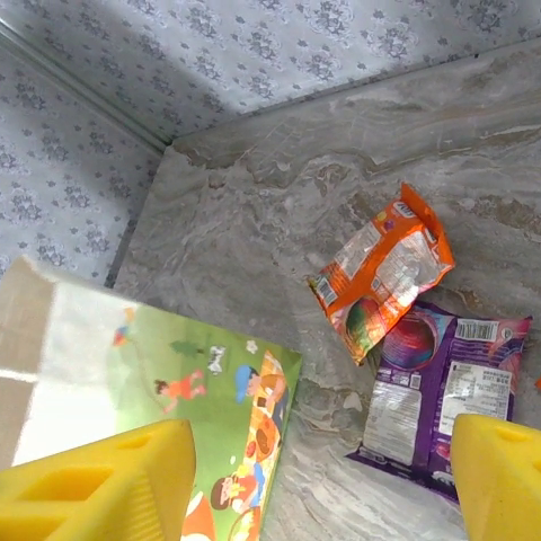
For the orange packet at <398, 256>, the width is 6 inches.
The picture puts the orange packet at <398, 256> at a depth of 17 inches.
Relative to the camera, the purple foil packet at <448, 365> sits at a depth of 15 inches.
